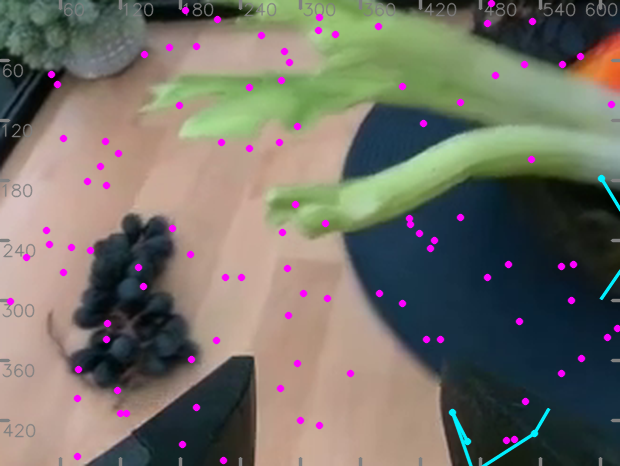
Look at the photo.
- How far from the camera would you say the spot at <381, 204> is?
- 21.7 cm
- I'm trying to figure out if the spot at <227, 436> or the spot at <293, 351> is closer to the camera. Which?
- The spot at <227, 436>
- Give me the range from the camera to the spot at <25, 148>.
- 57.8 cm
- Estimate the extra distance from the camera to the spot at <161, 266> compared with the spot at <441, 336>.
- 7.4 cm
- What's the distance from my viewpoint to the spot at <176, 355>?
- 38.8 cm
